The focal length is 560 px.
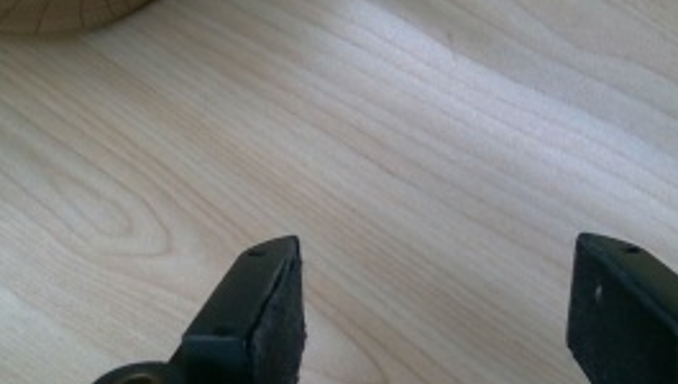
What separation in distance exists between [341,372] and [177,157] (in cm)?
8.3

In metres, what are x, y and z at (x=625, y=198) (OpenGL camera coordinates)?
(0.089, -0.002, -0.166)

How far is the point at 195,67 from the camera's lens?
7.20 inches

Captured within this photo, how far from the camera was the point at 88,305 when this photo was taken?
6.74 inches

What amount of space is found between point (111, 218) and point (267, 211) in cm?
4.7

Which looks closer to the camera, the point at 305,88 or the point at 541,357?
the point at 541,357

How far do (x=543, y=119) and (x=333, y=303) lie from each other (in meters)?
0.087

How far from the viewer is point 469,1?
18.1 centimetres

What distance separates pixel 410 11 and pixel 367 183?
5.8 cm

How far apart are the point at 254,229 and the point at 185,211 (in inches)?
0.86

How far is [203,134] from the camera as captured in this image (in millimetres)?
179

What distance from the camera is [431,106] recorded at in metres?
0.175

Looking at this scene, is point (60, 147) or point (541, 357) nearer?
point (541, 357)

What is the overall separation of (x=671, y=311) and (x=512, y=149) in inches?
4.22

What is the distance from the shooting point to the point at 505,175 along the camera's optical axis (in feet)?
0.556

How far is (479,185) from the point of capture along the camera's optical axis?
169 millimetres

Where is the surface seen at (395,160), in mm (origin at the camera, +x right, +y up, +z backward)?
(18, 10, -173)

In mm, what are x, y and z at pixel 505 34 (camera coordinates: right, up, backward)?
(54, 50, -178)

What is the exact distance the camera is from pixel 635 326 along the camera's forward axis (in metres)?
0.075

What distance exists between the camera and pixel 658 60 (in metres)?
0.173
